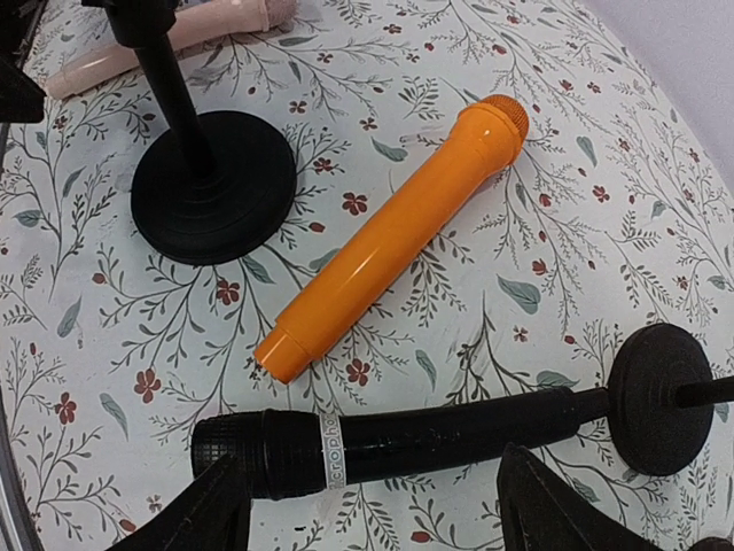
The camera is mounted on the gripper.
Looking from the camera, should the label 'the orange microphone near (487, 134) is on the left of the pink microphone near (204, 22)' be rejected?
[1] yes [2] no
1
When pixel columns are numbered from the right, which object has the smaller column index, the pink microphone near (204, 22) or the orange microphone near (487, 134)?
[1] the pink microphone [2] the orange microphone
2
